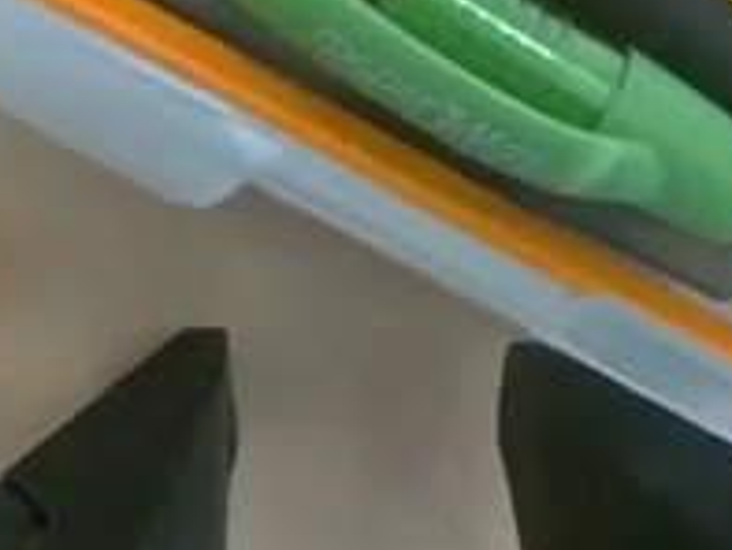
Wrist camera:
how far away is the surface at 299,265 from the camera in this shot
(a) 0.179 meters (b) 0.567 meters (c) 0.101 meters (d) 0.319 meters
(c) 0.101 meters
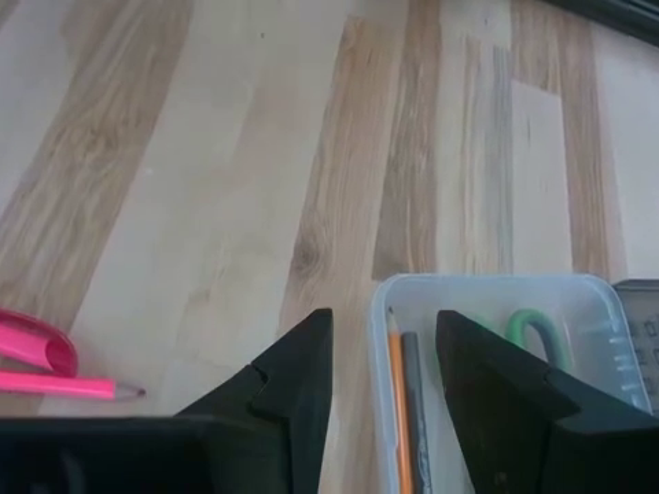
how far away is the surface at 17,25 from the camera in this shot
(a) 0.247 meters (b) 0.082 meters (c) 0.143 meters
(a) 0.247 meters
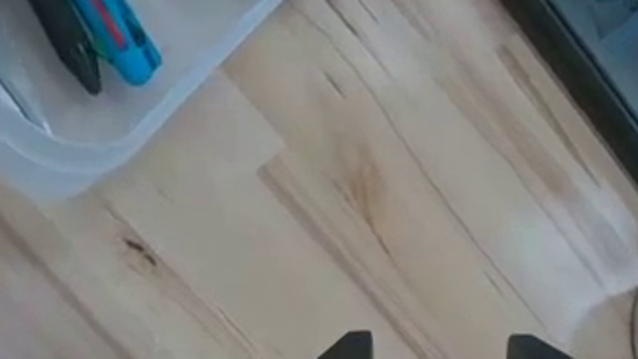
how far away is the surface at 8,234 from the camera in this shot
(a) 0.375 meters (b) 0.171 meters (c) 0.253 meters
(b) 0.171 meters
